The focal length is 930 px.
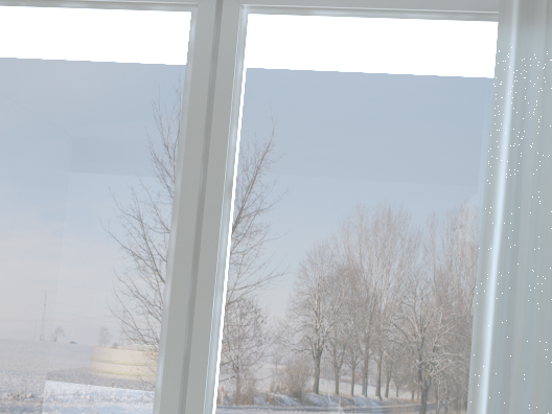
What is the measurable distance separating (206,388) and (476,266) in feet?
3.28

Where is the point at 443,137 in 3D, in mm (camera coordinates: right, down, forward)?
(569, -236, 3187)

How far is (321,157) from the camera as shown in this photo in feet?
10.6

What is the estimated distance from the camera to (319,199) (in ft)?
10.5

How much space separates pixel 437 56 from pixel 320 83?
41 cm

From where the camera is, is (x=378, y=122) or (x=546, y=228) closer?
(x=546, y=228)

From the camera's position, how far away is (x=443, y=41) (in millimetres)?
3230

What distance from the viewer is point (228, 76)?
3.27 meters

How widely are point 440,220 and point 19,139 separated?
154 centimetres

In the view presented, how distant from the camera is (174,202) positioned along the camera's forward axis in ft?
10.7

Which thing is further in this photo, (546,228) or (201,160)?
(201,160)

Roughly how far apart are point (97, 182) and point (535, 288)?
1539mm

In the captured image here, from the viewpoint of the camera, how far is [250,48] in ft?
10.9

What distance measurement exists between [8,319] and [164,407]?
660 millimetres

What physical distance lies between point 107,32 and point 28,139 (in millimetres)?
486

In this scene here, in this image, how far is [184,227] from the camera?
3.22 m

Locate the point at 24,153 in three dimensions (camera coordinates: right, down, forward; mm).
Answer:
(-923, -198, 3358)

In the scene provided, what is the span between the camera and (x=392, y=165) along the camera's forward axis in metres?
3.20

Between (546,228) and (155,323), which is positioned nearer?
(546,228)

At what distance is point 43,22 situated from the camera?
11.2 feet

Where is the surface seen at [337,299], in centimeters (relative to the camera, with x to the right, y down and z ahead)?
(21, 32, 316)
